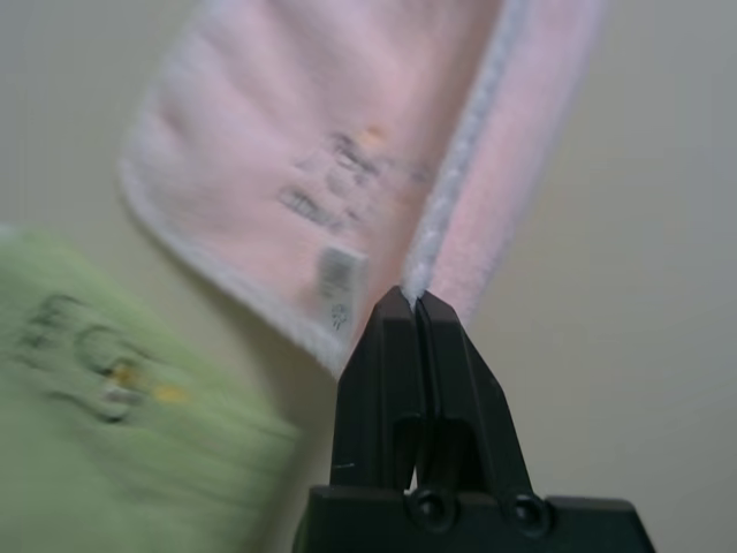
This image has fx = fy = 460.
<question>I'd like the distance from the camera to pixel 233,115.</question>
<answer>0.209 m.</answer>
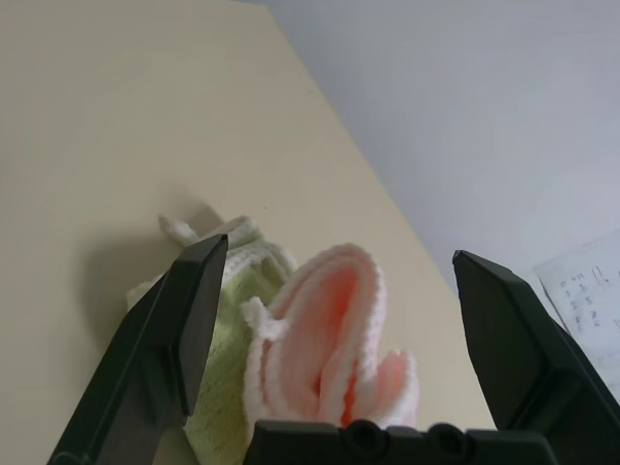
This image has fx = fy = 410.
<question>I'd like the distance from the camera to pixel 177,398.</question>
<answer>0.083 m.</answer>
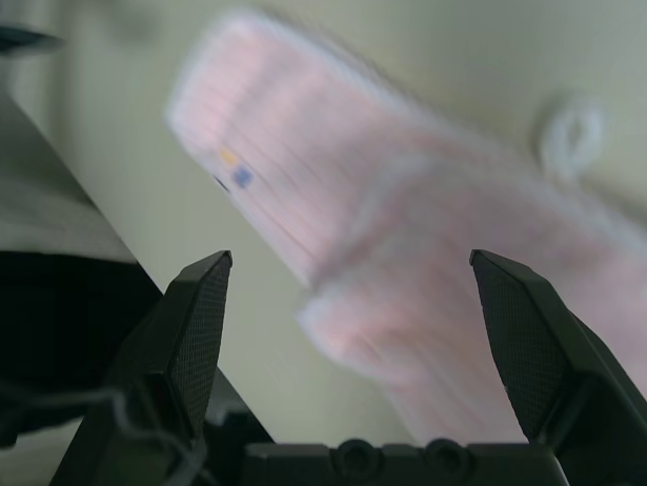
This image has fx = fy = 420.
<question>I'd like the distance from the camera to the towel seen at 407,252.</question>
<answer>0.220 m.</answer>
